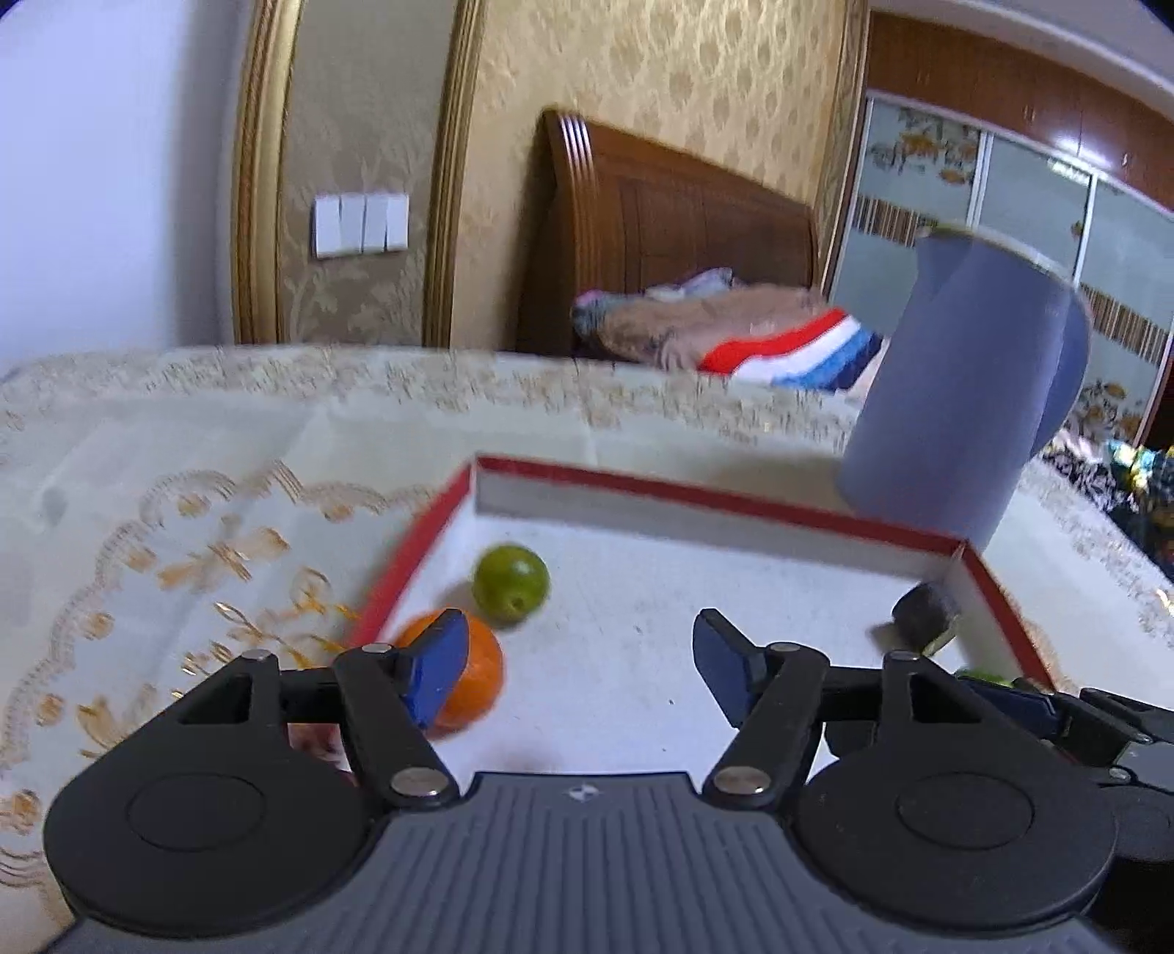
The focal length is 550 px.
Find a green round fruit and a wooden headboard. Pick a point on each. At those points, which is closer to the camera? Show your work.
Green round fruit: pixel (511, 581), depth: about 22.7 cm
Wooden headboard: pixel (637, 213), depth: about 118.8 cm
Comparison: 22.7 < 118.8
Answer: green round fruit
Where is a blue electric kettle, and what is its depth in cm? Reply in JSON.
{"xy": [980, 376], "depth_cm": 29.4}
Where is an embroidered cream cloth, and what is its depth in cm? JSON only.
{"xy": [193, 508], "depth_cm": 26.5}
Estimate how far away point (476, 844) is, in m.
0.050
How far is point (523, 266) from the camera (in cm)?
111.5
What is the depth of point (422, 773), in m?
0.062
